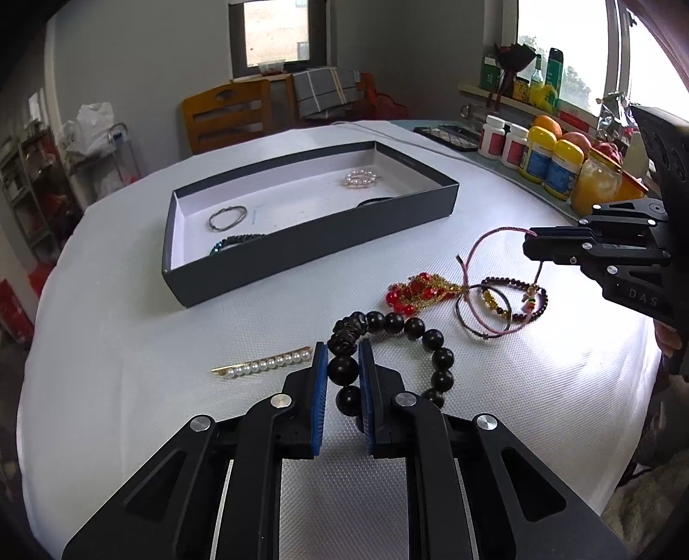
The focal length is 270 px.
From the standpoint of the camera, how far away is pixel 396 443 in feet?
0.21

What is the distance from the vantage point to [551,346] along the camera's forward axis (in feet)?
0.53

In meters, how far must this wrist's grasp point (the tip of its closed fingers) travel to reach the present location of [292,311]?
0.07

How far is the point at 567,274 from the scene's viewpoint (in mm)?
220

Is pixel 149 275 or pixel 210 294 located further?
pixel 149 275

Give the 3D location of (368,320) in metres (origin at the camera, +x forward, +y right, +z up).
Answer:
(0.165, 0.015, -0.022)

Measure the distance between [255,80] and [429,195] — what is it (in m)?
1.14

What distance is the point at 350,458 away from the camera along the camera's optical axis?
12.2cm

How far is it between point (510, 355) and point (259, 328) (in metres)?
0.18

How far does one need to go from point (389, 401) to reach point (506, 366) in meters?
0.13

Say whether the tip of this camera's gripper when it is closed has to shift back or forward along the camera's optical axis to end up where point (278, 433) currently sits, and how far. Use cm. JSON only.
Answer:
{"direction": "back", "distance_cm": 6.3}

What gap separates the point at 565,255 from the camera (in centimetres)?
12.7

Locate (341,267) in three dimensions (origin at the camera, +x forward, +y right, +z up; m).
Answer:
(0.224, -0.003, 0.015)

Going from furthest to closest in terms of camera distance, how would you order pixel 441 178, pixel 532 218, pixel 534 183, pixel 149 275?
pixel 534 183 > pixel 532 218 > pixel 441 178 > pixel 149 275

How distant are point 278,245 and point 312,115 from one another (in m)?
1.11

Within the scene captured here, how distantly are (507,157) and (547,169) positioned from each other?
91 mm

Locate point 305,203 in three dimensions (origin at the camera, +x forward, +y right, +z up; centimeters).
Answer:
(29.3, -4.4, 9.3)

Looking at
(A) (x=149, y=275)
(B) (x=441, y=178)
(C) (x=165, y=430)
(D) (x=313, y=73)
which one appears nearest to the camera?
(C) (x=165, y=430)

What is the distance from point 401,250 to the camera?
0.783 feet

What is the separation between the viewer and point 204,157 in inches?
18.21

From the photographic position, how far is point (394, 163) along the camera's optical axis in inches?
13.29

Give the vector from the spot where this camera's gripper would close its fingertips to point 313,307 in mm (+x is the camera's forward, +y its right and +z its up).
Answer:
(64, -22, 18)

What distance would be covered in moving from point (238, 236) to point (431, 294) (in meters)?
0.18

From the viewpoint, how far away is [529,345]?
0.542 ft

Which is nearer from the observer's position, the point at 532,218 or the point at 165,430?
the point at 165,430

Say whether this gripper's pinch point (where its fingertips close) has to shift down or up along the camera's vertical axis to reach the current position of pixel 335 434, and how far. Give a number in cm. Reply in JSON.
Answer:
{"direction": "down", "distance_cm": 4.9}

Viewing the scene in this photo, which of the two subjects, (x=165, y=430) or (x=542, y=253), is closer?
(x=165, y=430)
